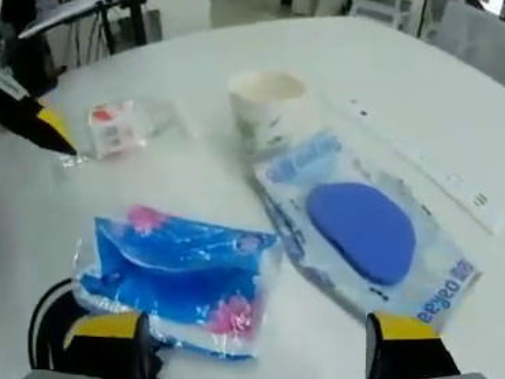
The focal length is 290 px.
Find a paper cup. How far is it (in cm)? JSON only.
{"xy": [276, 113], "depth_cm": 24.8}
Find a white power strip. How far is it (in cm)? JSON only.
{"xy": [478, 205], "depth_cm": 25.1}
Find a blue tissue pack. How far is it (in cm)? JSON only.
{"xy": [199, 276], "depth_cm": 17.9}
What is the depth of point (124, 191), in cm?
27.7
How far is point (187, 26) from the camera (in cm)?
182.9
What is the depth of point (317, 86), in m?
0.433
